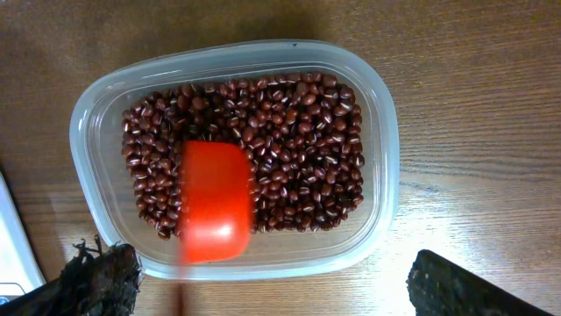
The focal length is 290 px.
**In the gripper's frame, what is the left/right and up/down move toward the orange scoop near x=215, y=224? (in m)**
Left: 0.033 metres and down: 0.023 metres.

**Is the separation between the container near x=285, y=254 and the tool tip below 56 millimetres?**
No.

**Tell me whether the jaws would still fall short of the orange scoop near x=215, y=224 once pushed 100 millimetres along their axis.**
No.

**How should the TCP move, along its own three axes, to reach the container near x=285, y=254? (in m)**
Right: 0.004 metres, down: 0.046 metres and forward: 0.053 metres.

